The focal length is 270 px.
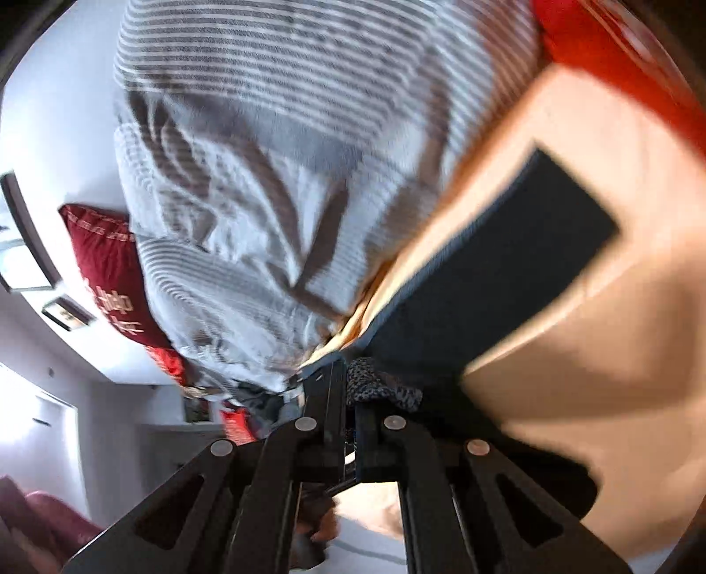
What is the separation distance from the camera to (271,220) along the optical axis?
34.5 centimetres

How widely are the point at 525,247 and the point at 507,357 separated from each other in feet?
0.326

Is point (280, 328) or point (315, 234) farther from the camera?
point (280, 328)

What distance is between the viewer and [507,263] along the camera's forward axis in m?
0.221

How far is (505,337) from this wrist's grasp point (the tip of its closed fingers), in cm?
16.5

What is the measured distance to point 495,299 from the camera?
0.234 m

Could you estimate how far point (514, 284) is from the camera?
21.3 cm

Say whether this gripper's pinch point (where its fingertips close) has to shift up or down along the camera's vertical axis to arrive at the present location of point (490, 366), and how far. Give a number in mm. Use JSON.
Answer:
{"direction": "down", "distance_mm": 29}

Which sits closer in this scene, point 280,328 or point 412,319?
point 412,319

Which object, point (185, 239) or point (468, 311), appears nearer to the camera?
point (468, 311)

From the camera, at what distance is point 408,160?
0.852 ft

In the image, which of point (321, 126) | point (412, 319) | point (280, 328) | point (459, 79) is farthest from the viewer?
point (280, 328)

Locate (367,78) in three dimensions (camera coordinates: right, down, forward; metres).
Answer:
(0.015, -0.210, 0.200)

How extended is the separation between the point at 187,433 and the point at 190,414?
453 millimetres

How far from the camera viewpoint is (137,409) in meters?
2.550

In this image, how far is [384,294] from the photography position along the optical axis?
43.1 centimetres

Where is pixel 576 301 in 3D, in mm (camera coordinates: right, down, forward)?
(171, 3, 155)

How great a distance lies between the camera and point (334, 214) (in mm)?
331

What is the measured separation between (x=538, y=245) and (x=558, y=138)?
10.6cm

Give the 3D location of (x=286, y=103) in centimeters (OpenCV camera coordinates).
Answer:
(-6.9, -20.4, 22.7)

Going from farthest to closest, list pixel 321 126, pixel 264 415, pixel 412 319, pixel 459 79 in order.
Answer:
1. pixel 264 415
2. pixel 412 319
3. pixel 321 126
4. pixel 459 79

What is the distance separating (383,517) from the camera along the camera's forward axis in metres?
0.363

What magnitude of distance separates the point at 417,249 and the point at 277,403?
3.222ft

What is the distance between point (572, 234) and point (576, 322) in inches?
2.71

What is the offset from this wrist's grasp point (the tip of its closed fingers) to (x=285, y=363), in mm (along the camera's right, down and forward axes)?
(-181, 142, 581)

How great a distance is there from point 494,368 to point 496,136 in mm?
241

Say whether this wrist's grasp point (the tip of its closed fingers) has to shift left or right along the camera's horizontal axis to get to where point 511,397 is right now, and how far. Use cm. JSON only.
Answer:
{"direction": "right", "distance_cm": 14.2}
